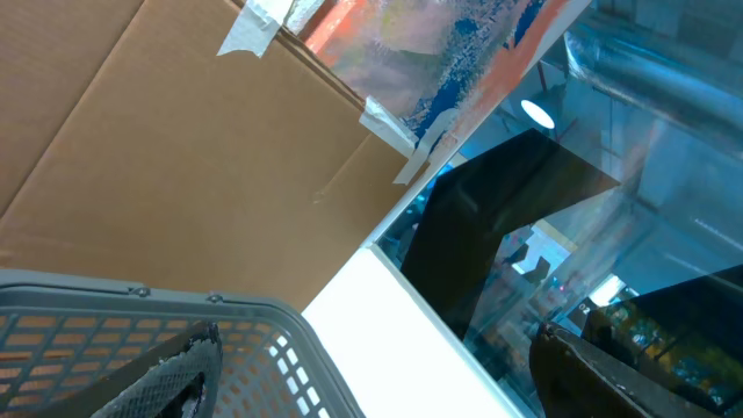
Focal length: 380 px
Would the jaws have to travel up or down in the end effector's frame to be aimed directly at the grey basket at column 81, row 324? down
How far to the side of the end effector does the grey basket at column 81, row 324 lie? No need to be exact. left by 31 cm
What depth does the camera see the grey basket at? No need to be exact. 39 cm
